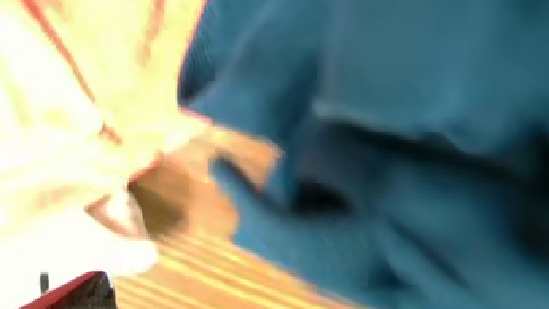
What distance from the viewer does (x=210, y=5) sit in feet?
0.45

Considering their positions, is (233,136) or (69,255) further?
(69,255)

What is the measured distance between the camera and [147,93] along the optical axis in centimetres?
15.7

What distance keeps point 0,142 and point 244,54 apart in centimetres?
8.6

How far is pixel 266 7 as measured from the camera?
5.23 inches

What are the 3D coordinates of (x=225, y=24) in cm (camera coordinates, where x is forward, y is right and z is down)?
(14.0, -1.3, -3.5)

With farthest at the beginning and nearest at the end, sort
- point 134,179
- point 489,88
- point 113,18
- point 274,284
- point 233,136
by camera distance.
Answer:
point 274,284, point 134,179, point 233,136, point 113,18, point 489,88

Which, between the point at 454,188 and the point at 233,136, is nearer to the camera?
the point at 454,188

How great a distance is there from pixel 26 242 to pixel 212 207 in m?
0.07

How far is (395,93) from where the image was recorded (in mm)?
130

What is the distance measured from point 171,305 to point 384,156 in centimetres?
13.1

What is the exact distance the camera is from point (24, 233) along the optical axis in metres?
0.20

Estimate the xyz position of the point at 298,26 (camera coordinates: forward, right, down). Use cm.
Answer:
(13.3, 0.6, -3.3)

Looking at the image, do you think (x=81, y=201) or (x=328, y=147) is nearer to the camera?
(x=328, y=147)

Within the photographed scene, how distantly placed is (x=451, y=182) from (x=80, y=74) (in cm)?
10.9

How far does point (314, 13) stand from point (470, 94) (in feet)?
0.15

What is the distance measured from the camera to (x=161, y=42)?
14.9 cm

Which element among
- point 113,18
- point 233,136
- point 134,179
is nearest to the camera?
point 113,18

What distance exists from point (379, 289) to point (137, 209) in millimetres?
87

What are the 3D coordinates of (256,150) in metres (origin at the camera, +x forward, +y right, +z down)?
(0.175, -0.005, -0.002)

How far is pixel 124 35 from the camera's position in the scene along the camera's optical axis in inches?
5.80

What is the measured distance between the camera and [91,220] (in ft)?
0.60

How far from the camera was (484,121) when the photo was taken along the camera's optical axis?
13.0 centimetres
